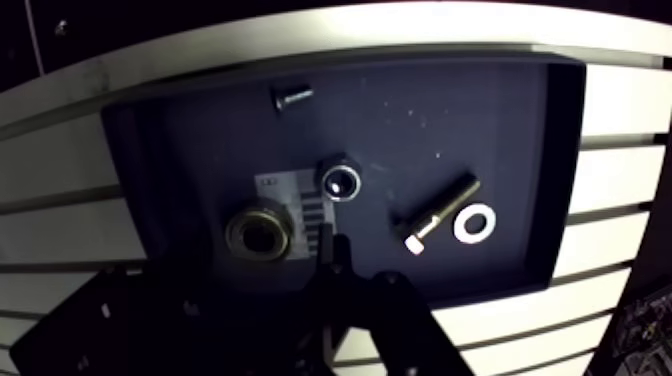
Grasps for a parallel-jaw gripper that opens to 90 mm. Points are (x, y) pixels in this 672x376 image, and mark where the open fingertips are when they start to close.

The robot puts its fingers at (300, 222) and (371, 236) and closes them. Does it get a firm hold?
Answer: No

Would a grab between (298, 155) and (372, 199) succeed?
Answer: Yes

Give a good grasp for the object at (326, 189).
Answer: [[297, 178], [384, 170]]

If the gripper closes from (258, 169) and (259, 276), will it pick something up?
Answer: Yes

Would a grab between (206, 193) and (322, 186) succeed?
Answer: No

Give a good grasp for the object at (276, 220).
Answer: [[209, 212], [318, 243]]

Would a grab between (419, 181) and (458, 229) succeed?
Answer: Yes

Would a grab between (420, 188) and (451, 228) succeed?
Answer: Yes

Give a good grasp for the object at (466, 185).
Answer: [[411, 184], [457, 231]]

